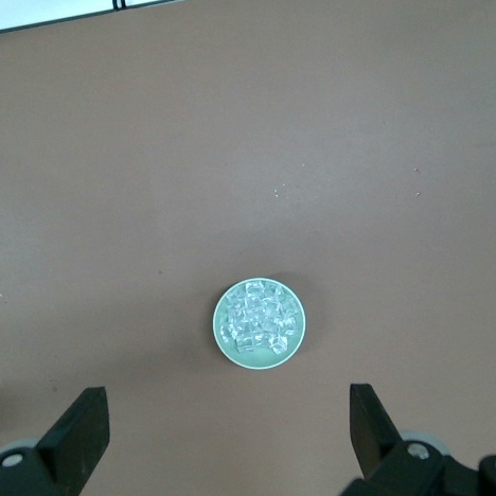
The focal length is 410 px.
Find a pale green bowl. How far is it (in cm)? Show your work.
Location: (260, 358)
Edge pixels: (213, 323), (304, 323)
Apparent size = 304 - 213 = 91 px
Actual size ≈ 13.3 cm
Depth = focal length * actual size / apparent size = 410 * 13.3 / 91 = 59.9 cm
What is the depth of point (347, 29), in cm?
62.4
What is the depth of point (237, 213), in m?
0.636
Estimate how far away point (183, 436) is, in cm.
65.1
